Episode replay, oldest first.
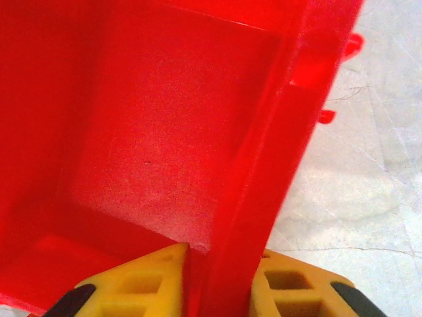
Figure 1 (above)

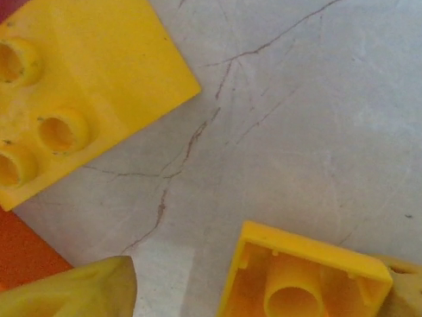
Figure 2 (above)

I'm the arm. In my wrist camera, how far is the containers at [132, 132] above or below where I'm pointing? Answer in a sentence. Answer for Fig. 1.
The up/down move of the end effector in its own frame that lines it up with the containers at [132, 132] is 2.4 cm up.
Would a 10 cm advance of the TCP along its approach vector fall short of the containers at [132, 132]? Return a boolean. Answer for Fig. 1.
false
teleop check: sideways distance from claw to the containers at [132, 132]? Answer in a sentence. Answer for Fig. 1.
The horizontal offset in the image from the tool tip to the containers at [132, 132] is 4.2 cm left.
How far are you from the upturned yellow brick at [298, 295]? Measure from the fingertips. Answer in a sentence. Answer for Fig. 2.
The separation between the fingertips and the upturned yellow brick at [298, 295] measures 1.9 cm.
